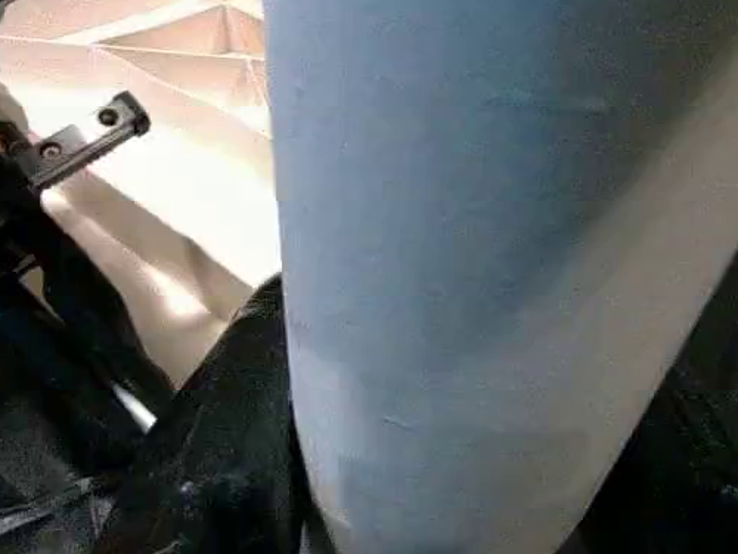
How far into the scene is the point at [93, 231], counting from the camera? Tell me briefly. Its depth is about 31.3 cm.
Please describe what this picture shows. A large, smooth, pale blue-grey object that narrows towards the bottom fills much of the view, with crumpled shiny black material around it and a dark mechanical part at the left before a brightly lit, creased beige surface.
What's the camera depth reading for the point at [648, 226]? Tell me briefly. I'd estimate 4.8 cm.
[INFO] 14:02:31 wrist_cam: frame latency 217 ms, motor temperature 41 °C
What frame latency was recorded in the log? 217 ms.
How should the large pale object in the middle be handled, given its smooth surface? Grip it gently and securely to avoid slipping.
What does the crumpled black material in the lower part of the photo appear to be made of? Thin plastic, or a similar shiny sheet material.
